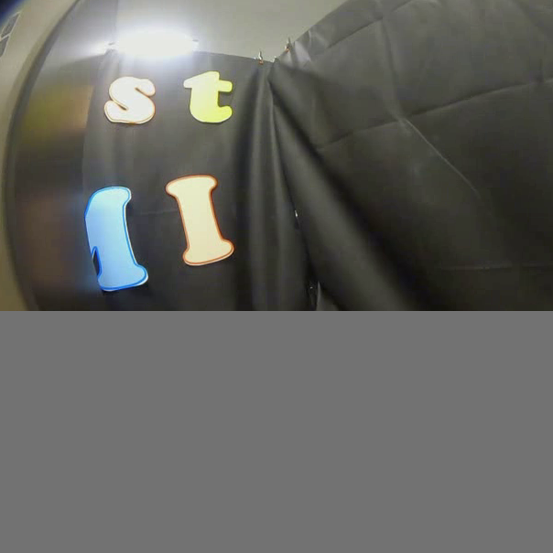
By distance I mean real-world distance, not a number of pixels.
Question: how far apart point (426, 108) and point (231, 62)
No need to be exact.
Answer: Close to 39 in.

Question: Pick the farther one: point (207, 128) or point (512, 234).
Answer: That would be point (207, 128).

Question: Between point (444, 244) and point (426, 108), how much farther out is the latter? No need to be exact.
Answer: 3 in.

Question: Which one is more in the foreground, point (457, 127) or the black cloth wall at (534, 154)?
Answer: the black cloth wall at (534, 154)

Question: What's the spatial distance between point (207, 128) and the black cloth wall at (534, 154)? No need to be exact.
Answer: About 40 in.

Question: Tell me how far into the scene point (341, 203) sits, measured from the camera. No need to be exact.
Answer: Roughly 32 in.

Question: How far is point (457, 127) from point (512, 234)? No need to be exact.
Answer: Estimated: 10 in.

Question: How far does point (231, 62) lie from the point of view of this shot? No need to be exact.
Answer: About 52 in from the camera.

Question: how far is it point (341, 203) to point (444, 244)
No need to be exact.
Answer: roughly 14 in

